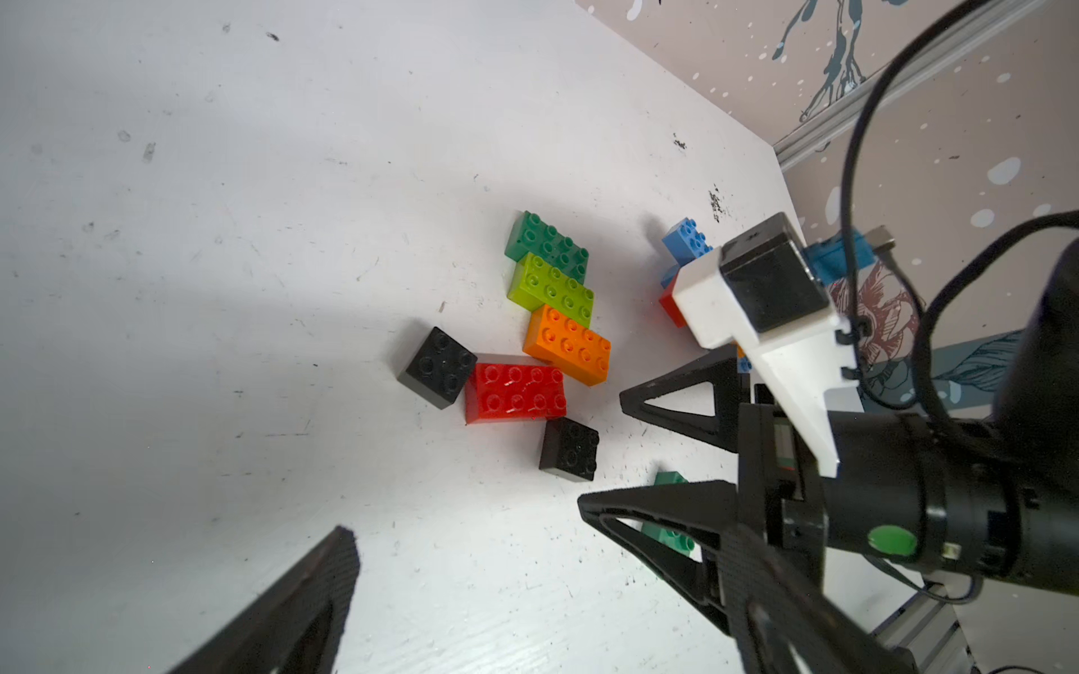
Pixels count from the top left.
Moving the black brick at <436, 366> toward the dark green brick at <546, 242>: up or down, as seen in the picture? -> Up
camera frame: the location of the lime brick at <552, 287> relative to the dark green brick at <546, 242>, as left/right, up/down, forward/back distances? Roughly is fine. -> 0 cm right, 3 cm down, 1 cm back
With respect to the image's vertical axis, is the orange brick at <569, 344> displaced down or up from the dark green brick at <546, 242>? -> Down
